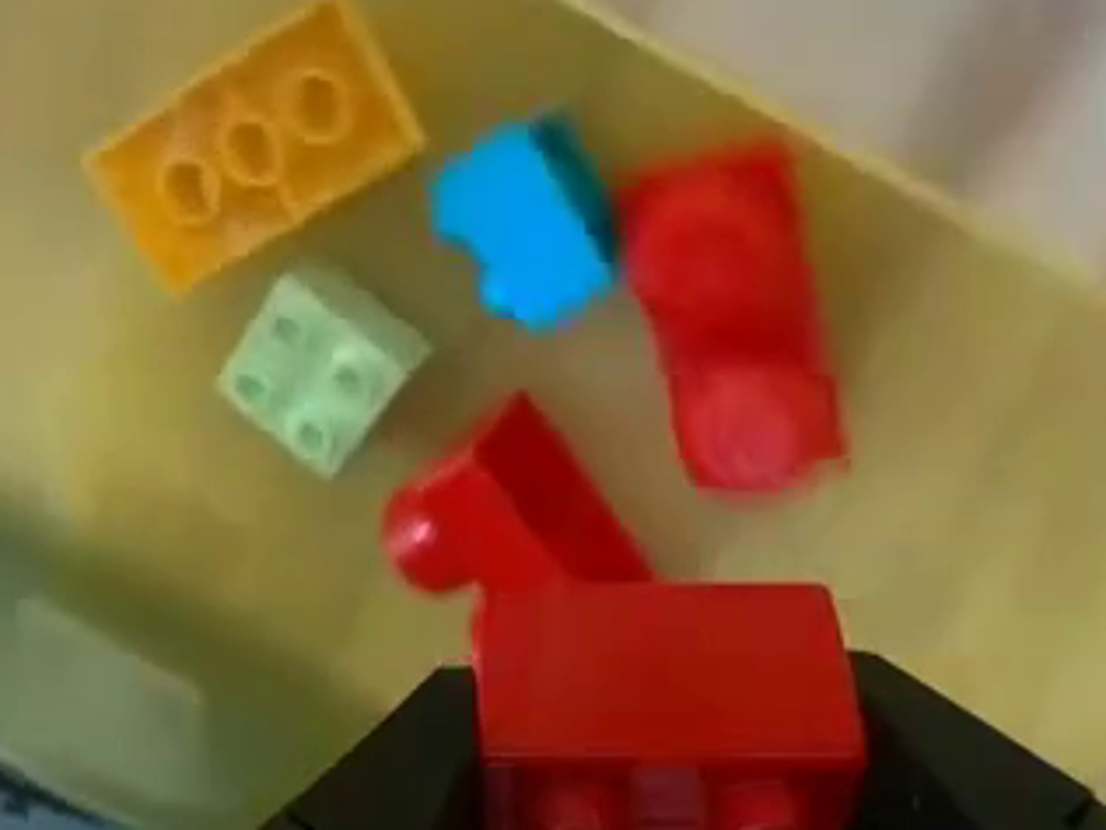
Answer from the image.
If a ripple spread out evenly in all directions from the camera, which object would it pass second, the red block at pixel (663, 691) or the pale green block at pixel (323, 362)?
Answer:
the pale green block
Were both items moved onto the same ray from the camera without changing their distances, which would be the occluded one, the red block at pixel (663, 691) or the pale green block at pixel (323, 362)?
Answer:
the pale green block
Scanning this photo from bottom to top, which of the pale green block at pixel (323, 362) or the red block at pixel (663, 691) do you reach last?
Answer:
the pale green block
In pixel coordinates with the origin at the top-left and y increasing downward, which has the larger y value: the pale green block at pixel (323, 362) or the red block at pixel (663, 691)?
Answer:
the red block
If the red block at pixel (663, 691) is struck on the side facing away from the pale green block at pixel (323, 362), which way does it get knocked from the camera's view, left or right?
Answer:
left
